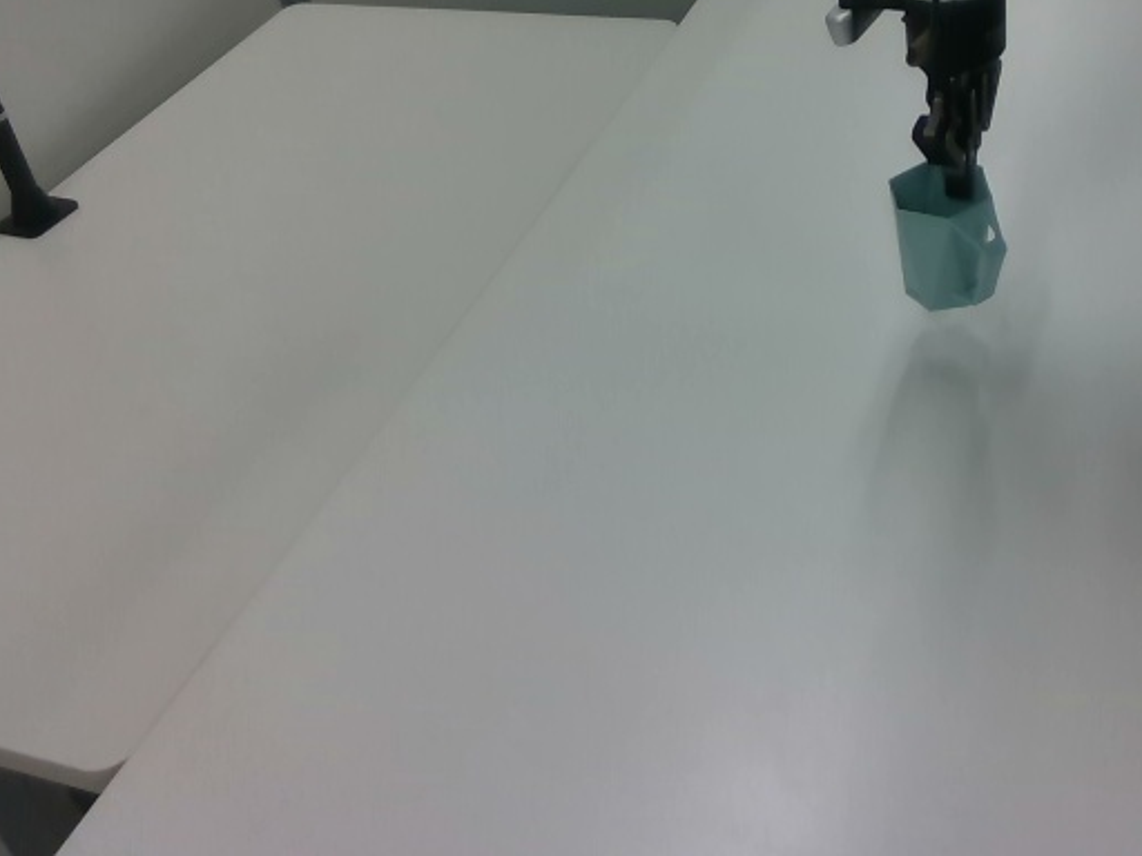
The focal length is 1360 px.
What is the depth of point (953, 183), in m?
1.110
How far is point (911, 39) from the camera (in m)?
1.031
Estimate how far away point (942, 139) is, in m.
1.033
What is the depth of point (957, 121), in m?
1.063
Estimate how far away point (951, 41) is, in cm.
100.7
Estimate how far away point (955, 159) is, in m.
1.066
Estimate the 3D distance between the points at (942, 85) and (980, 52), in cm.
3.8
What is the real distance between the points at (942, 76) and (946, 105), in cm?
2.3
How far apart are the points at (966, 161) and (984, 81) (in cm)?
6.8
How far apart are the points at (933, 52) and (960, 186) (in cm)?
13.2
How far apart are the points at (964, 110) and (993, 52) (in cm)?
5.4
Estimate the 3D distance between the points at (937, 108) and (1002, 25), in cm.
7.6
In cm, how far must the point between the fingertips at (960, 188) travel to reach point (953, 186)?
1.8
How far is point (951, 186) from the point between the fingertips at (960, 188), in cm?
1.9
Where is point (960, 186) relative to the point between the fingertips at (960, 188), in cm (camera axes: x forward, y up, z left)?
-2.0, 0.0, 0.5
